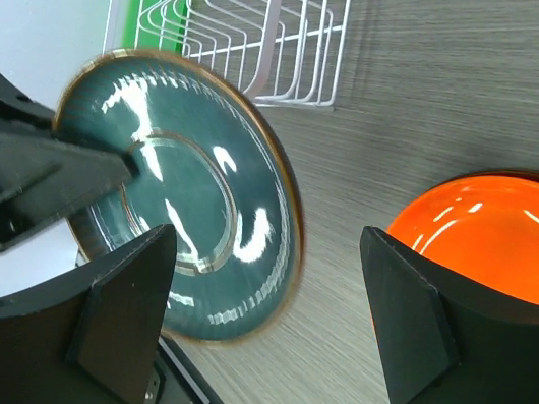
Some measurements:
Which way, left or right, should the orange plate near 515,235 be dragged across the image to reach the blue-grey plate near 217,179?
left
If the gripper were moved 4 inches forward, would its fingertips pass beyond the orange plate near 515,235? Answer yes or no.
yes
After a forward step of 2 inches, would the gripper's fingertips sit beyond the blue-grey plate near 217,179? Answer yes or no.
yes
